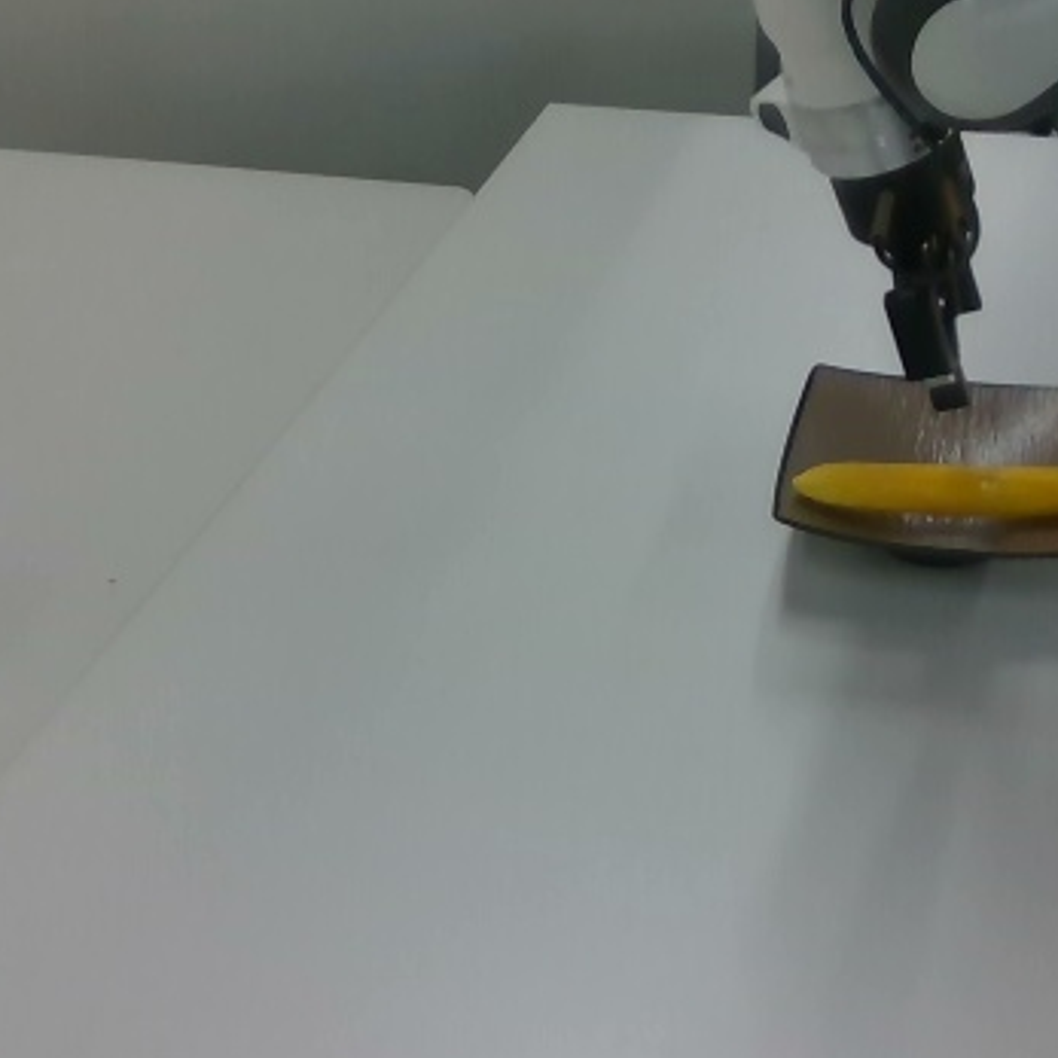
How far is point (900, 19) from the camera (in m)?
0.886
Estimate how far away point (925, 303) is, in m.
1.061
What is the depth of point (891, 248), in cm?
107.7
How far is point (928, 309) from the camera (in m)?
1.063
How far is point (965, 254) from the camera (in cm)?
115.6
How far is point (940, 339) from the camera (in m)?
1.073
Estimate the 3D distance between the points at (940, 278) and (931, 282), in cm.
1.4
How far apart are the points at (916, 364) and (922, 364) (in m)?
0.004
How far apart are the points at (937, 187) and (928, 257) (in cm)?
4.4
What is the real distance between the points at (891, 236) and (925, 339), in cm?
6.3
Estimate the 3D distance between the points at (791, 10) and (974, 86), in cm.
13.5
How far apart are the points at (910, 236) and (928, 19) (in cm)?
20.7
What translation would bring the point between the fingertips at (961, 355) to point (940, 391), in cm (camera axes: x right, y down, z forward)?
-2.6, 2.8, -4.7
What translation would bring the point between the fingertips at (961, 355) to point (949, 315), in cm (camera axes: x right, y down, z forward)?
-2.7, -1.4, -7.0
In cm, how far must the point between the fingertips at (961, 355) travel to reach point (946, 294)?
8.1
